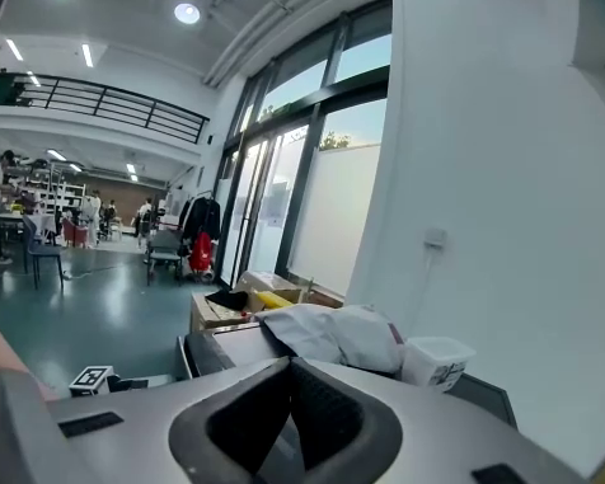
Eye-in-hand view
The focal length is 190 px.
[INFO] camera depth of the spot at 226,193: 3.30m
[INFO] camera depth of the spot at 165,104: 3.47m
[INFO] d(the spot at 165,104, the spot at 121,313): 4.70m
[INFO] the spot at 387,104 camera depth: 1.05m
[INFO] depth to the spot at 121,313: 1.38m
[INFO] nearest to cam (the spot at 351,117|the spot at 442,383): the spot at 442,383
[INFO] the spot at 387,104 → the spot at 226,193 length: 2.93m
